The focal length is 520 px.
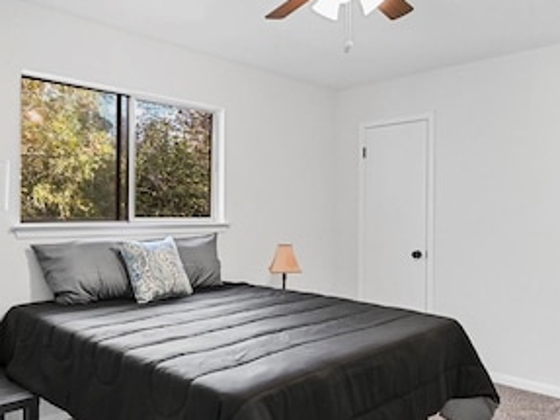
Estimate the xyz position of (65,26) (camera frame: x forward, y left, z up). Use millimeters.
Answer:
(3139, 1343, 1139)

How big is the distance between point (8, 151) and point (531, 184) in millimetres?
3559

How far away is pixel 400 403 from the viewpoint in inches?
87.8

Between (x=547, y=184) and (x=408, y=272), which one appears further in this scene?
(x=408, y=272)

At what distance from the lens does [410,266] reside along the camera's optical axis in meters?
4.62

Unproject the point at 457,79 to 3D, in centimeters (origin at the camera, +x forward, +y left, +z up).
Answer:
(433, -141, 106)

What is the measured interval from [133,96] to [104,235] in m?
0.99

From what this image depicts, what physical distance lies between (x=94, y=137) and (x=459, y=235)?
2925mm

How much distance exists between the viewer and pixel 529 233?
3962mm

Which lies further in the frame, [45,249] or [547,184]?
[547,184]

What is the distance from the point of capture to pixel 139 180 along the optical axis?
367cm

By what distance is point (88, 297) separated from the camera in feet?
9.52

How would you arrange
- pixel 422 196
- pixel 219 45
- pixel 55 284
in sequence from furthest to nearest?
pixel 422 196 → pixel 219 45 → pixel 55 284

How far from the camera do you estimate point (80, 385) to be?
2.15 m

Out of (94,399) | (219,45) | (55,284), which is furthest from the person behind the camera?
(219,45)

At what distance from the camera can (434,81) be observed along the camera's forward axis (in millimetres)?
4459

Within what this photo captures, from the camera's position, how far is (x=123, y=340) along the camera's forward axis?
7.19 ft

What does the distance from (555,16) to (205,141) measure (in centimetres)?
249

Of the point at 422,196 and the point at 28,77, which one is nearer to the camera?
the point at 28,77

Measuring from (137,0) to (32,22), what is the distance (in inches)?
25.8

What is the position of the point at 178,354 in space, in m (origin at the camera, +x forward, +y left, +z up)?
(2.03, 0.41, -0.57)

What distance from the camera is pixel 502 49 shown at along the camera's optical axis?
3.93 metres

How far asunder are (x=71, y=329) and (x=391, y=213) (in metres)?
3.12
